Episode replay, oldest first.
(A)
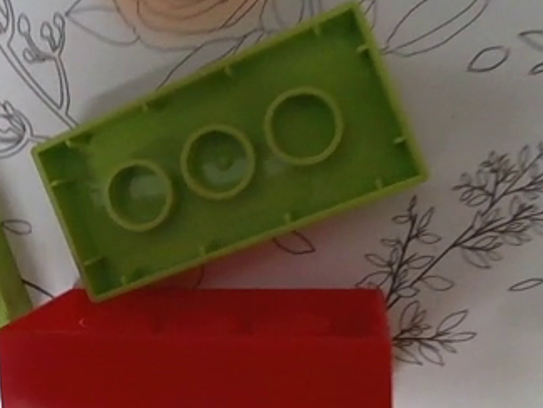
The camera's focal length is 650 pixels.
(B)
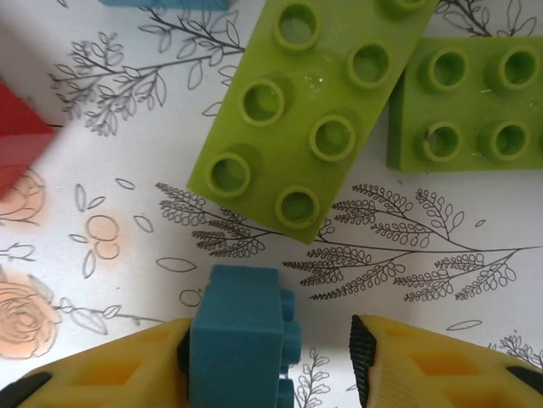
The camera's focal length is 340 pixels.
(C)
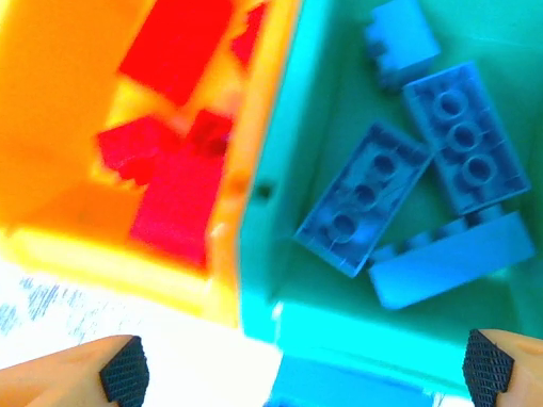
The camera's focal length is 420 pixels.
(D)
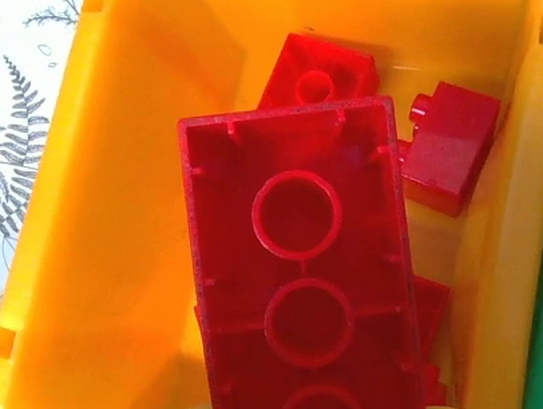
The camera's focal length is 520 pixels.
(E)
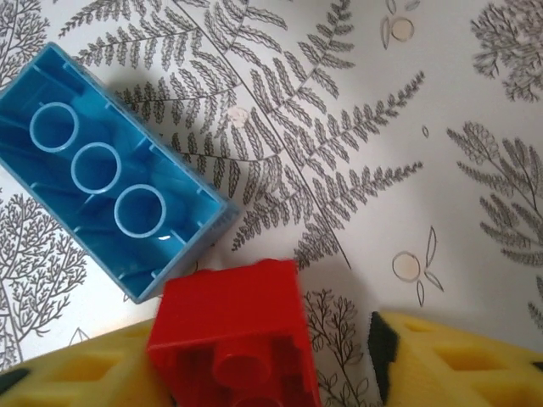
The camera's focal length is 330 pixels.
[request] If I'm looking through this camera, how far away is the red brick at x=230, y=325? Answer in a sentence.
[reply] The red brick at x=230, y=325 sits about 2.6 inches away.
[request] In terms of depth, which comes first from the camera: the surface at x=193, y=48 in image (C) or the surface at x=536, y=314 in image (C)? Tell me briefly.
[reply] The surface at x=536, y=314 in image (C), I think.
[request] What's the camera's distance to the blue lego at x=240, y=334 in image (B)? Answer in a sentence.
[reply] It's roughly 2.7 inches from the lens.
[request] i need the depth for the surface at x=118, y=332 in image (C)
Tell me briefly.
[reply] 8.7 inches from the camera.
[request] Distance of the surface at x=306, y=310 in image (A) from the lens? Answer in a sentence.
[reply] Its depth is about 4.5 inches.
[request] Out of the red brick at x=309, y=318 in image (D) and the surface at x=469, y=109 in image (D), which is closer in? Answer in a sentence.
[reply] The red brick at x=309, y=318 in image (D) is nearer.
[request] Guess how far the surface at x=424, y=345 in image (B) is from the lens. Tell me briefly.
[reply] Looks like 2.8 inches.
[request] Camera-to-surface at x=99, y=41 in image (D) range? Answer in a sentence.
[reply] Its depth is about 5.5 inches.
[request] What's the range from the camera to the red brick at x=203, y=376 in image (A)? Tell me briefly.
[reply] Roughly 3.9 inches.
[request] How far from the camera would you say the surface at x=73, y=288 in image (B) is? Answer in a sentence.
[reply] I'd say 3.9 inches.
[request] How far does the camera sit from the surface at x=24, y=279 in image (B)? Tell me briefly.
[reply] 3.9 inches.
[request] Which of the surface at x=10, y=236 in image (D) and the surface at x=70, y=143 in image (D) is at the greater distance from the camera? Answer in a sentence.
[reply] The surface at x=10, y=236 in image (D) is the farther one.
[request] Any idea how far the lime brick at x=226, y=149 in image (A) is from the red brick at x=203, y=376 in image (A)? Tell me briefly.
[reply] Straight line: 1.6 inches.
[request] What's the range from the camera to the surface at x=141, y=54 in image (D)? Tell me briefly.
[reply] Somewhere near 6.0 inches.
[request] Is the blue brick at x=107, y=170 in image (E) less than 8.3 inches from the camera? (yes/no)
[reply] Yes.
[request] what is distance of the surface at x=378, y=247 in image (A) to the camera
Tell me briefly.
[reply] Roughly 4.9 inches.
